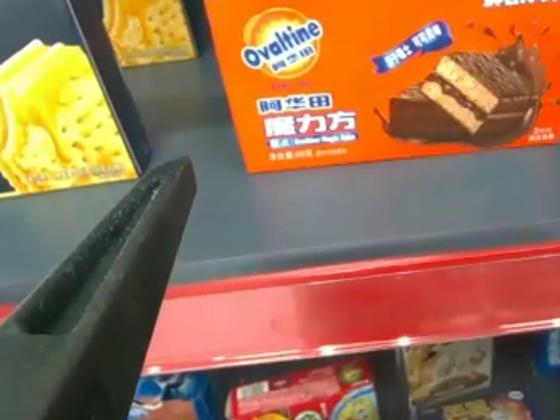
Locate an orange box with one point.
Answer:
[399,60]

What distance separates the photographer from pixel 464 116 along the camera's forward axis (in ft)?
0.858

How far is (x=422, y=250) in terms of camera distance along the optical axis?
0.231m

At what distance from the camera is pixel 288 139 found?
27.6cm

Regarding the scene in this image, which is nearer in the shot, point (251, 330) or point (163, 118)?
point (251, 330)

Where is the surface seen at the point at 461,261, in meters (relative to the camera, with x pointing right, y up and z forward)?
(0.078, -0.022, 0.219)

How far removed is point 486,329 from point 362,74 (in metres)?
0.131

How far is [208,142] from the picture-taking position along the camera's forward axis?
32.6cm

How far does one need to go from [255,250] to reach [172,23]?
248 mm

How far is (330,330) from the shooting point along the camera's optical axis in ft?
0.764

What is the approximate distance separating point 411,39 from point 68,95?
0.554 ft

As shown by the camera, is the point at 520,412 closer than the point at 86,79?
No

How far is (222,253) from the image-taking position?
24.4 centimetres

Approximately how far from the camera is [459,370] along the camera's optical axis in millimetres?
528

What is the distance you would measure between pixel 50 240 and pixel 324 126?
0.145m

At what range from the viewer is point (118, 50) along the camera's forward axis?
1.415 feet

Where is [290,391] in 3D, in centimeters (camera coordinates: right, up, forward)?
(1.2, -16.4, 48.2)
